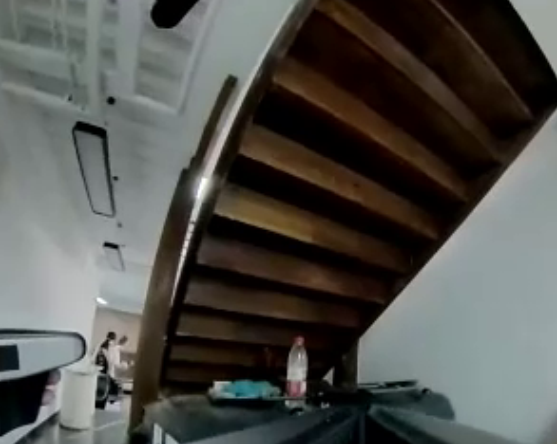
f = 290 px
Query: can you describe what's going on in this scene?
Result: it's an indoor space seen from a low angle, looking up at the underside of a curved wooden staircase. below it there's a dark surface with a few things on it, including a clear plastic bottle and something blue. the walls are pale, lights hang from the ceiling, and there seems to be a person in the background on the left.
Query: distance from pixel 521,281 to pixel 365,59 in feet?
Result: ~3.9 ft
Query: How far does the wooden staircase seen at 326,171 lie from the point of view of this shot in feet?
Result: ~4.0 ft
Query: How long would a straight line from pixel 154,350 to the wooden staircase seen at 326,171 be in feet?
Result: ~4.3 ft
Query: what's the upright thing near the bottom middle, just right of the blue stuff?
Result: a clear plastic bottle
Query: Pixel 546,148 is how far from the camera in feet?
Result: ~3.4 ft
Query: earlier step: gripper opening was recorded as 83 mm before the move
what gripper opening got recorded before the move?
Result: 83 mm
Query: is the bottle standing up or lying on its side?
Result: standing upright
